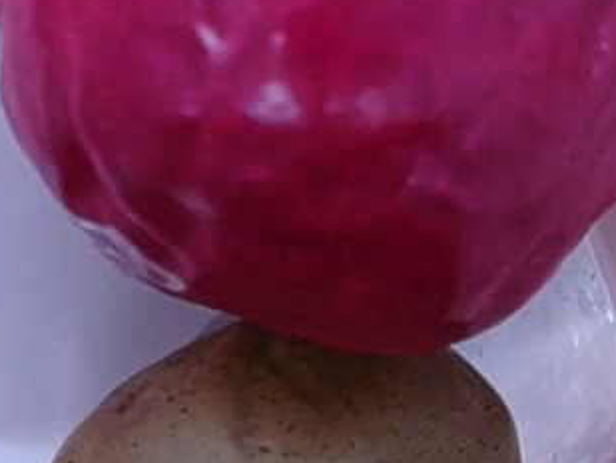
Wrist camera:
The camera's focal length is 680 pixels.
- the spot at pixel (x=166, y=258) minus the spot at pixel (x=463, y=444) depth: -2.6 cm
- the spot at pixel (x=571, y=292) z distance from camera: 12.7 cm
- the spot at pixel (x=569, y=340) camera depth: 13.0 cm
